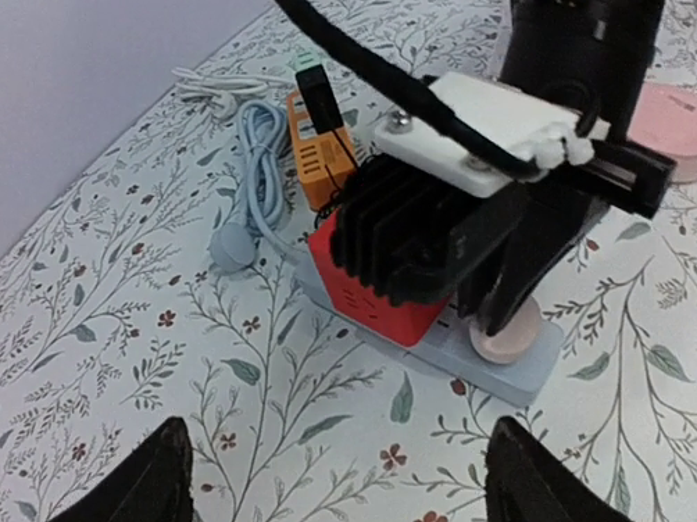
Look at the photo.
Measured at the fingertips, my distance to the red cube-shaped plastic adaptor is 150 mm.
